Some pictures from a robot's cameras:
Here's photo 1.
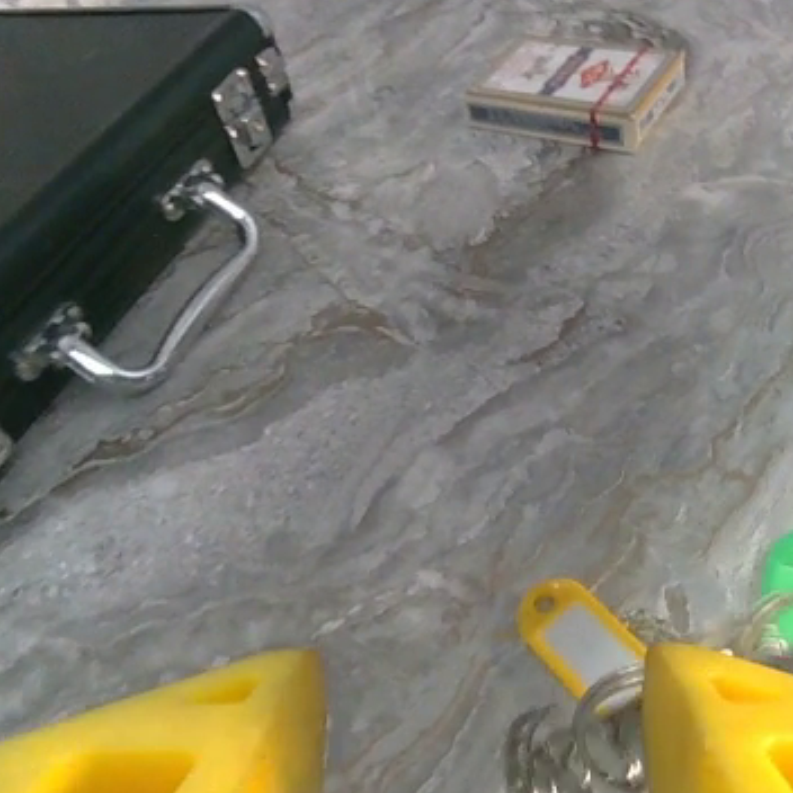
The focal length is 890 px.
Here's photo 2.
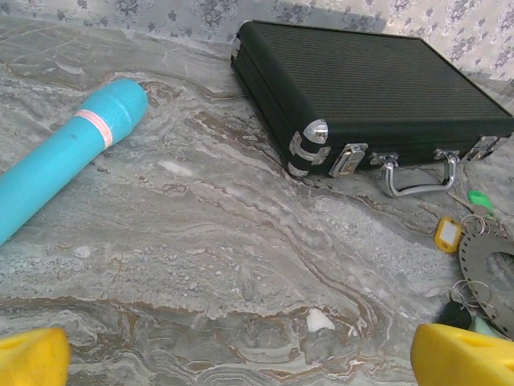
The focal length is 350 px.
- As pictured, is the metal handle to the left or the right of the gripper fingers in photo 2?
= right
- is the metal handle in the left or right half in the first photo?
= left
